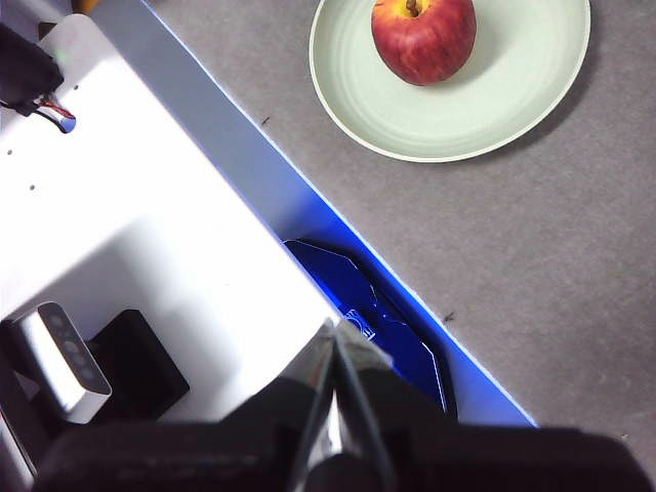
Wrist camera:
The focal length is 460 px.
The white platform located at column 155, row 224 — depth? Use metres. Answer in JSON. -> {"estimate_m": 0.399}
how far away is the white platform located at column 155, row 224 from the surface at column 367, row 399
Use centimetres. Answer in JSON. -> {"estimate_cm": 35.4}
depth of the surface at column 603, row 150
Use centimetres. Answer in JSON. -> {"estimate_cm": 32.1}
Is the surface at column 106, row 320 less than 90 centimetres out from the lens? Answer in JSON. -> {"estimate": true}
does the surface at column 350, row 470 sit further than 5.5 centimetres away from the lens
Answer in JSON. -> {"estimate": true}
